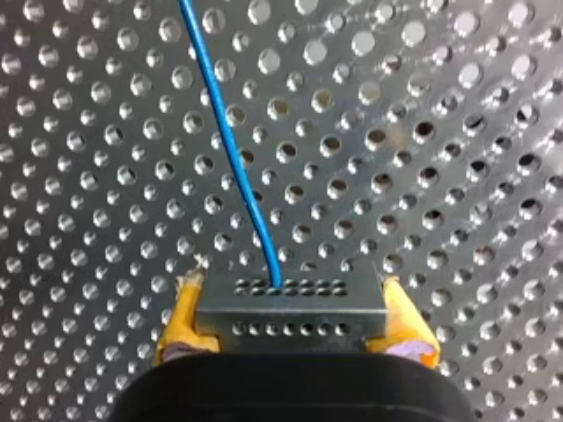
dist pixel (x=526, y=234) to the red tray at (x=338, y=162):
Red tray not found.
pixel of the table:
(x=477, y=176)
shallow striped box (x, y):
No shallow striped box in view.
